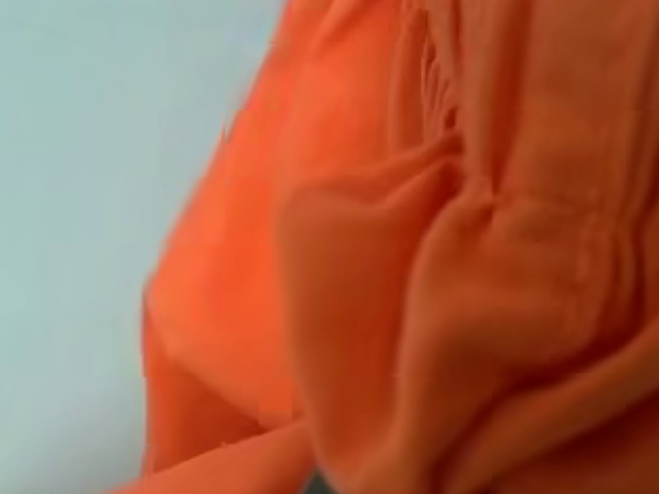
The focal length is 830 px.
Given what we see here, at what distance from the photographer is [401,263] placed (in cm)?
7.0

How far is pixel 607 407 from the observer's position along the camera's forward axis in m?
0.065

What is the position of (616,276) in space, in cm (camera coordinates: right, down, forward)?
(2.3, 0.2, 6.6)

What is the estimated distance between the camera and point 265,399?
0.109 metres

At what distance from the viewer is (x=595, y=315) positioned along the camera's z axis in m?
0.065

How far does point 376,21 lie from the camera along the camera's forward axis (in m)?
0.115

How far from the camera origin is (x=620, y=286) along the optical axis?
0.216ft

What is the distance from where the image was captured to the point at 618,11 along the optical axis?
0.223 feet

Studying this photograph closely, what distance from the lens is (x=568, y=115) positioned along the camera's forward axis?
0.068 metres

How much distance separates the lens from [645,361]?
6.5 centimetres
